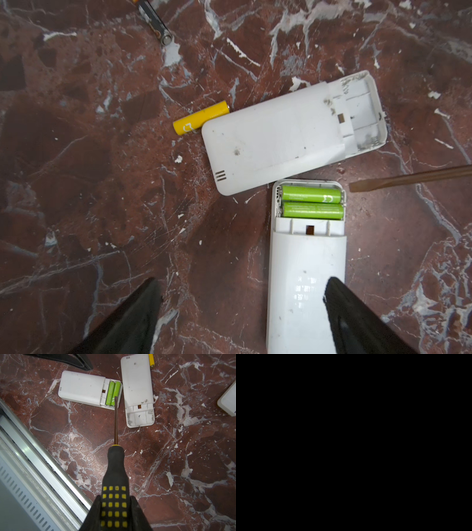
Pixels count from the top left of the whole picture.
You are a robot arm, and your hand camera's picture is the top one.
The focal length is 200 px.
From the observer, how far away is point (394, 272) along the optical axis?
0.153m

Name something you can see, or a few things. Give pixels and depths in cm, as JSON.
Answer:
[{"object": "dark battery", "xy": [155, 21], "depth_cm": 14.8}, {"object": "yellow battery", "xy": [202, 118], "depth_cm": 15.0}]

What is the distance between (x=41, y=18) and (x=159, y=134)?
128 mm

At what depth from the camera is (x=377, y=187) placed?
15.2 centimetres

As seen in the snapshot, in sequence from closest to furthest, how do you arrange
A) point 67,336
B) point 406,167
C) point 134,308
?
point 134,308
point 406,167
point 67,336

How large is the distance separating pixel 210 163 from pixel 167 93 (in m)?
0.061

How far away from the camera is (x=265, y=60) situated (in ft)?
0.505

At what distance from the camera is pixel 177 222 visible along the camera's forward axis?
163 millimetres

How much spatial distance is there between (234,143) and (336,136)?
0.233ft

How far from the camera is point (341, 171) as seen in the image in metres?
0.153

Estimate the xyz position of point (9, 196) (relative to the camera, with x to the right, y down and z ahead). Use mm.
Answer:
(-186, 15, 170)

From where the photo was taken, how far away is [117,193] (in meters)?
0.165

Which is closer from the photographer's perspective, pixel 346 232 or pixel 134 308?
pixel 134 308

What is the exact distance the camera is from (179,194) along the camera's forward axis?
162mm

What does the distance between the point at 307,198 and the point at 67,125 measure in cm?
19.6

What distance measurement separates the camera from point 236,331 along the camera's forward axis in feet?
0.534

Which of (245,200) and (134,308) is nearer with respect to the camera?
(134,308)

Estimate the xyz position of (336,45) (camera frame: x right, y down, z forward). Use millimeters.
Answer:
(78, -95, 150)
